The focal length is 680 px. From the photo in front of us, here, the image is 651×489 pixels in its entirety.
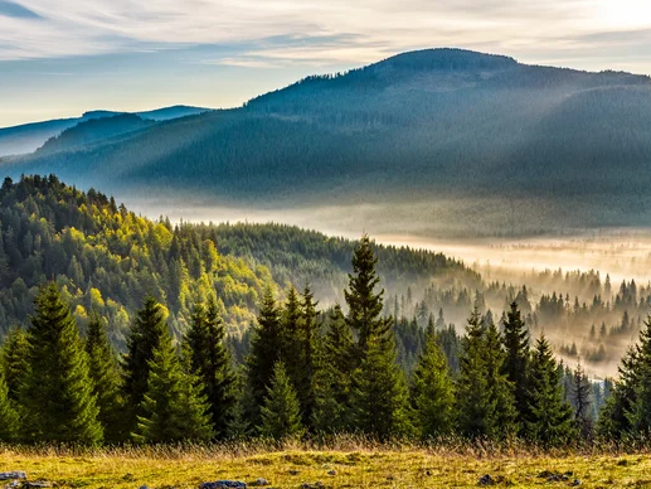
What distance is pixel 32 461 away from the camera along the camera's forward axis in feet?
82.0

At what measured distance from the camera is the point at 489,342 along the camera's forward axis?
53935mm

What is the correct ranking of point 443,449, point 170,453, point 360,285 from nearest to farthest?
point 443,449
point 170,453
point 360,285

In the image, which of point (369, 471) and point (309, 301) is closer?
point (369, 471)

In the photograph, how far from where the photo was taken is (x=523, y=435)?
53499mm

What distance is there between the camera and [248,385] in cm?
5078

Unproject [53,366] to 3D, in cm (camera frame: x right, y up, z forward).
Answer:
(-1720, -770, 4296)

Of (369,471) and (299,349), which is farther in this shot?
(299,349)

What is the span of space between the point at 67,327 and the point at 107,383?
35.3 ft

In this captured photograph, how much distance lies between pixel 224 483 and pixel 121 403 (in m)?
35.9

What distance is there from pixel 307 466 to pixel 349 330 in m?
31.2

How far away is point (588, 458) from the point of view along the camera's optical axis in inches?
828

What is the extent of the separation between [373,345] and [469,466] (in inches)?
842

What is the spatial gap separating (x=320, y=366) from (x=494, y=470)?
30919mm

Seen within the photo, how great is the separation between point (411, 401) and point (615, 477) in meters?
38.9

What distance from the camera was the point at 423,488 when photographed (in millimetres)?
17641

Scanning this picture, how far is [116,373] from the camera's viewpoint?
63.4 m

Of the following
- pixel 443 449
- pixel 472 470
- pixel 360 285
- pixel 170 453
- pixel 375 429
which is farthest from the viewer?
pixel 360 285

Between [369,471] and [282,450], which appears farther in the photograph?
[282,450]

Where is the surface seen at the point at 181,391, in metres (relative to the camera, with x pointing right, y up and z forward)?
(-9.01, -9.22, 42.72)

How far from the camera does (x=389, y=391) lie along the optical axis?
4114 cm

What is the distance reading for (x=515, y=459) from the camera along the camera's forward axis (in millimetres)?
21578

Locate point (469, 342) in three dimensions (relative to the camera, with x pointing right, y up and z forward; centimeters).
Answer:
(1124, -765, 5345)
